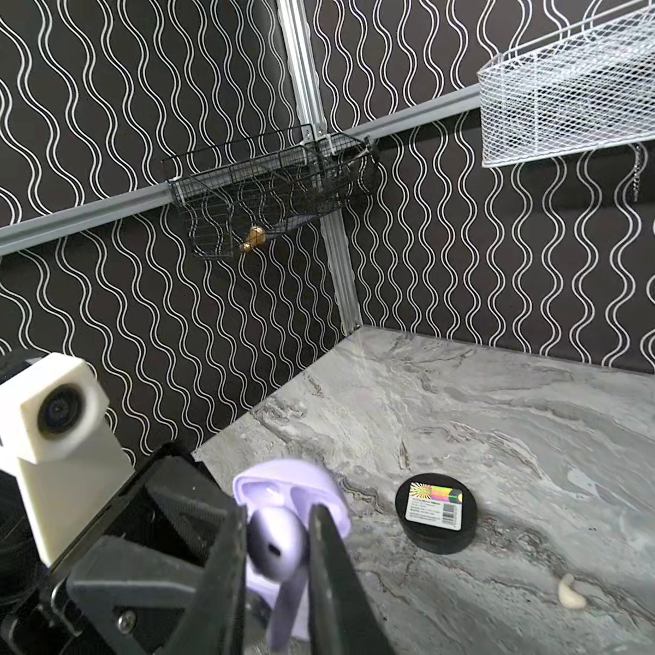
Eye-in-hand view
Could you work out how far sideways the hand has to go to line up with the lilac earbud at <274, 545>? I need it in cm.
left 0.2 centimeters
How far would the fingers have to move in a straight line to touch the cream earbud at <573, 600>?
1. 36.2 centimeters
2. 16.8 centimeters
1.
